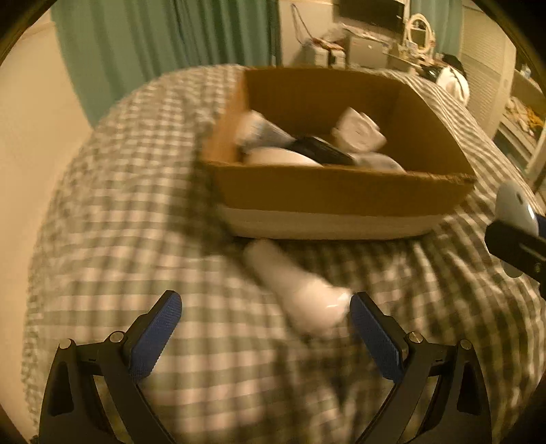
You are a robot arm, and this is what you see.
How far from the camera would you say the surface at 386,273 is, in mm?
175
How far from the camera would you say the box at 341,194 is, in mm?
125
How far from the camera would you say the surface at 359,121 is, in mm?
185
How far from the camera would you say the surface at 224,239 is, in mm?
188
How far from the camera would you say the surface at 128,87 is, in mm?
728
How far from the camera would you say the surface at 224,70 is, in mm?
295
